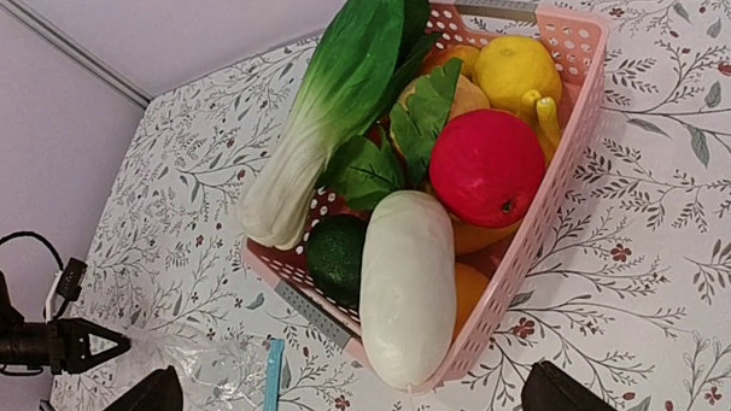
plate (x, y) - no plate in this image
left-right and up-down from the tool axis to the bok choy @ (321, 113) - left 1.8 cm, up 0.7 cm
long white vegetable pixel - (408, 288)
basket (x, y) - (577, 125)
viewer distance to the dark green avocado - 31.4 cm
